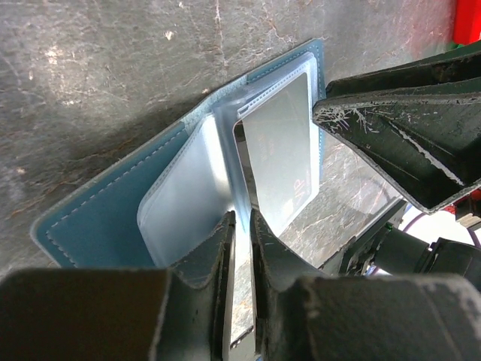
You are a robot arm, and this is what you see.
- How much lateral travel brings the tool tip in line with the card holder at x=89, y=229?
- Looks like 5.2 cm left.
